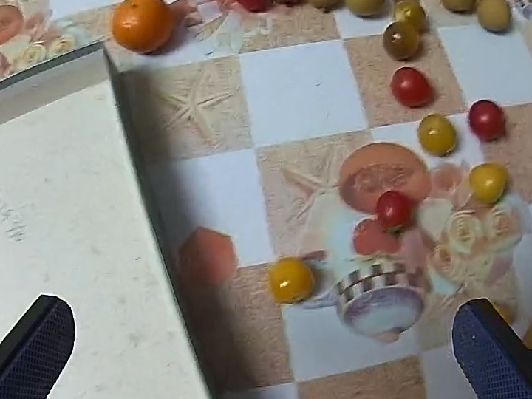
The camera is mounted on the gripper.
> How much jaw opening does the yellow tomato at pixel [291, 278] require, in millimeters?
22 millimeters
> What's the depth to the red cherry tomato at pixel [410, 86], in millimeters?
244 millimeters
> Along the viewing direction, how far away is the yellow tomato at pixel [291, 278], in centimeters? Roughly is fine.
21 centimeters
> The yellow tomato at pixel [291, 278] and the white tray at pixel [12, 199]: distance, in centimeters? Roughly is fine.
17 centimeters
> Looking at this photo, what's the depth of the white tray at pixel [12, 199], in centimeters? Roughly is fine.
25 centimeters
